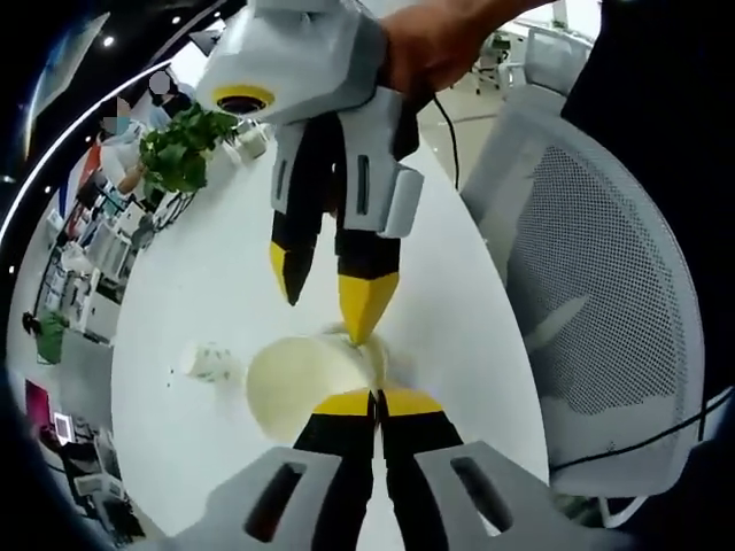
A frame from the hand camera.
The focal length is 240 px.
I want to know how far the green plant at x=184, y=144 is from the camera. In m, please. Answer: The green plant at x=184, y=144 sits about 0.407 meters away.
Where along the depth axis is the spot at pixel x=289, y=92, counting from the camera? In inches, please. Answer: Approximately 2.9 inches.
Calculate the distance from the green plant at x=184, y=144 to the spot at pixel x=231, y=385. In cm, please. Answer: I'd say 57.8 centimeters.
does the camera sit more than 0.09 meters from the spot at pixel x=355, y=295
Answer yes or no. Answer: yes
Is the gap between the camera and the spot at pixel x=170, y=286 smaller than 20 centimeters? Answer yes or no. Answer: no
